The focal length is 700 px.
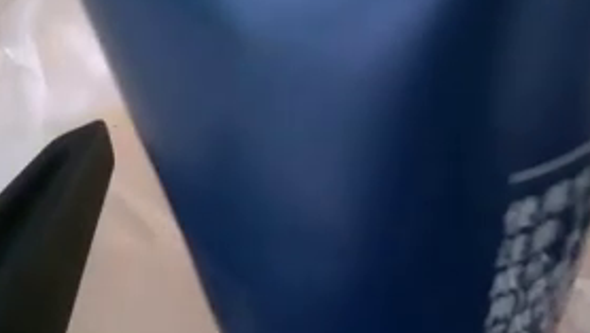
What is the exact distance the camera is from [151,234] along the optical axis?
16.8 cm

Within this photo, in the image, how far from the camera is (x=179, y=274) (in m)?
0.166

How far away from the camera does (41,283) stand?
0.094m

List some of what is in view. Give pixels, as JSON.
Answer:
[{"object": "blue tube", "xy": [380, 107]}]

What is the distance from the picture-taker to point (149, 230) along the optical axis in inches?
6.60

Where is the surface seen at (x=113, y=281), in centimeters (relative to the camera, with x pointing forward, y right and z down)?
(15.9, -4.0, 2.6)

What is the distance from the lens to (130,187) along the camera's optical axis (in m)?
0.171

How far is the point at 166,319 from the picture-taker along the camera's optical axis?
16.0cm

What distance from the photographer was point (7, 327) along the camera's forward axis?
3.32 inches

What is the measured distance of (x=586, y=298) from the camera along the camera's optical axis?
16.4 cm
